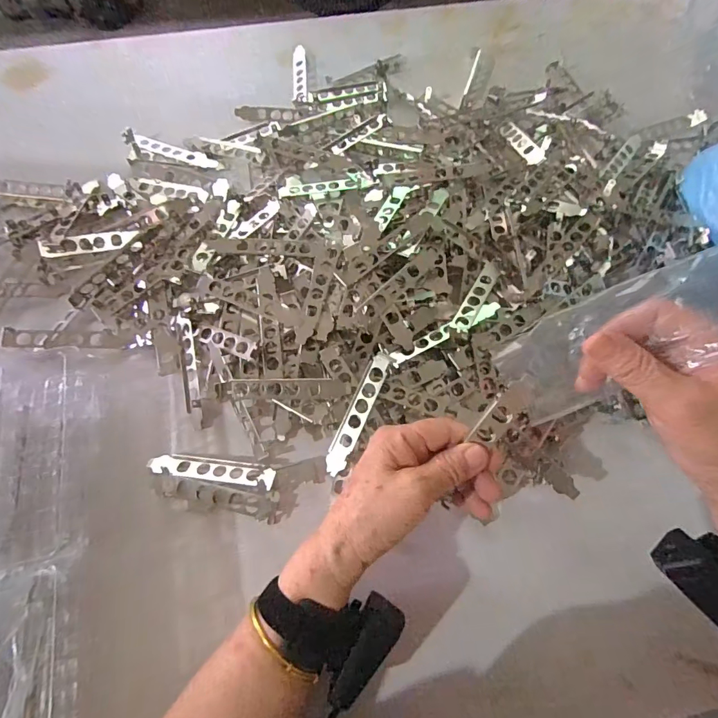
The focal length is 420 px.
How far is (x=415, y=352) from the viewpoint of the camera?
39.2cm

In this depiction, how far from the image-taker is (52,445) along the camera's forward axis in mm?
365

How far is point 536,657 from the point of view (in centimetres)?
34.1

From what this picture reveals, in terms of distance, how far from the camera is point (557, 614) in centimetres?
35.6

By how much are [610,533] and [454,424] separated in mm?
203

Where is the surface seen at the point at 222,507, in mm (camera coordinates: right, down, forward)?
(-121, 132, 370)

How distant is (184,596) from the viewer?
347mm

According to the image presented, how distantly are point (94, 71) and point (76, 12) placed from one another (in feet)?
6.88

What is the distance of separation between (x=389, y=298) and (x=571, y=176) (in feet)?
0.91

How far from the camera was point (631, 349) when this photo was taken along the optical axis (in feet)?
0.83

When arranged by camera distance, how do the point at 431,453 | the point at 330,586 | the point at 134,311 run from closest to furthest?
the point at 330,586, the point at 431,453, the point at 134,311

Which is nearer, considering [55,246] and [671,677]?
[671,677]

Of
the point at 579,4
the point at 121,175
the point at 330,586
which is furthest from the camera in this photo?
the point at 579,4

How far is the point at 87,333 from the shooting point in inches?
17.01

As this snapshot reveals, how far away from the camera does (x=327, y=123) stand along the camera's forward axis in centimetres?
55.0

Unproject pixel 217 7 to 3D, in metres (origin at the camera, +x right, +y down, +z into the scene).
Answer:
(-0.703, -1.750, 2.080)

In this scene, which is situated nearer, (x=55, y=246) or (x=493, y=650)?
(x=493, y=650)

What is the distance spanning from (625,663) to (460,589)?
146 millimetres

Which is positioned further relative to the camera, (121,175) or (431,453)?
(121,175)

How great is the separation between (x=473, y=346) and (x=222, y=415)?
25.2 cm

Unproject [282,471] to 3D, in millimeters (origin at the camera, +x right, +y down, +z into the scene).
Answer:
(-70, 103, 382)

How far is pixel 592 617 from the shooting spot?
35.6cm

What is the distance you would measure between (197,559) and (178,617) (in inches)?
1.73
